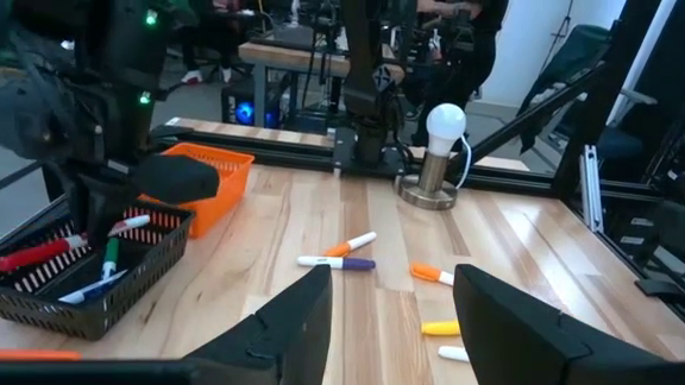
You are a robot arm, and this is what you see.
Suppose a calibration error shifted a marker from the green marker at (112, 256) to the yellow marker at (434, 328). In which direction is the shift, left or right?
right
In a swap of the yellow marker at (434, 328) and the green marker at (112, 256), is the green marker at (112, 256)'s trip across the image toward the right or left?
right
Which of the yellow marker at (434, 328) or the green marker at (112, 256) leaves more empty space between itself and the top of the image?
the yellow marker
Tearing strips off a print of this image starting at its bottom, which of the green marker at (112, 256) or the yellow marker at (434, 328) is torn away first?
the yellow marker
